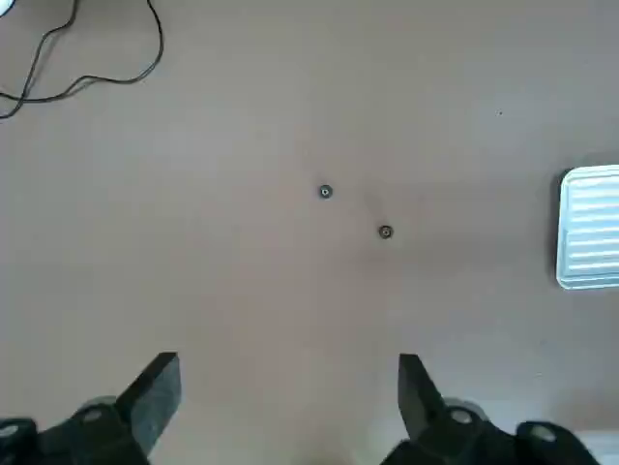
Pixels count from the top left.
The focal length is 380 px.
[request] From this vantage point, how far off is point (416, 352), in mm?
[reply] 651 mm.
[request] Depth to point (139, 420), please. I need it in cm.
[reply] 10.9 cm.
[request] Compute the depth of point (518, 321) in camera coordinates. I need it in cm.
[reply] 63.8 cm.
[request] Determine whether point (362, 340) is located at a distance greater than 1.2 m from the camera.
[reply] No.
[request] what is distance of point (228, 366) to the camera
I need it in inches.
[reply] 26.0 in.
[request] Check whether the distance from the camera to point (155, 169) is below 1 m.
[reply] Yes.
